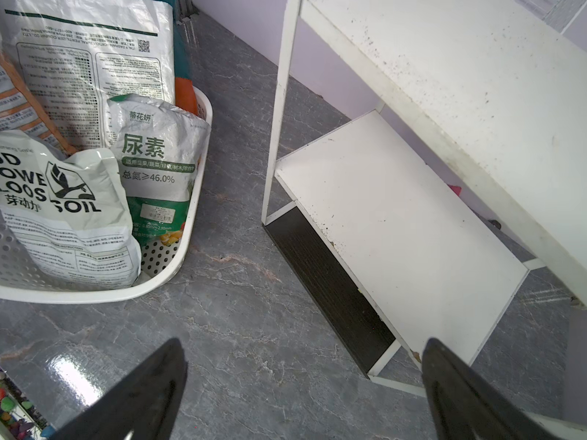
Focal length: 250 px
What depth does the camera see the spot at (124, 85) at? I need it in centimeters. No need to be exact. Approx. 33 cm.
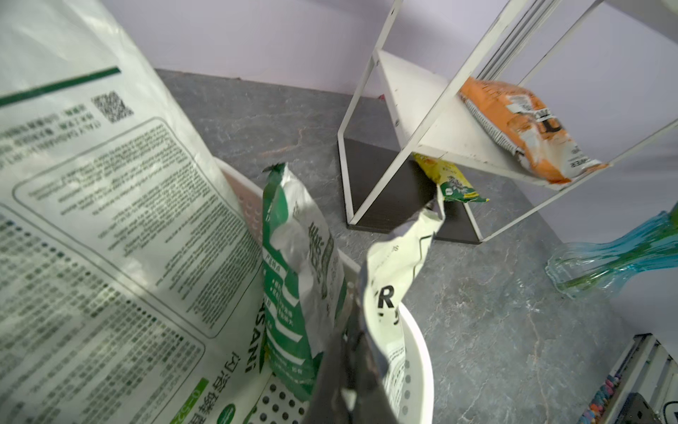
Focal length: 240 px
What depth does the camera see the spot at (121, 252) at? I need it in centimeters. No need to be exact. Approx. 13 cm.
